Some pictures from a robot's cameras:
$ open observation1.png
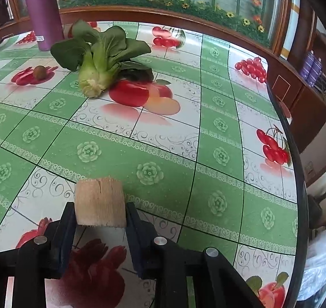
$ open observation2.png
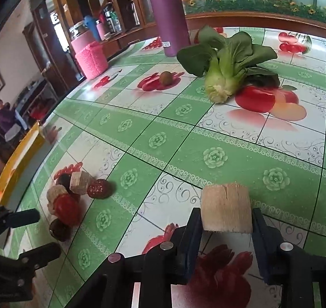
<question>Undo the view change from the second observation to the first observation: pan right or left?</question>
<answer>left</answer>
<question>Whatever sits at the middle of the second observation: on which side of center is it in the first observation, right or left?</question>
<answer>left</answer>
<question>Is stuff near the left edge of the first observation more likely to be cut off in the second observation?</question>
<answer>no</answer>
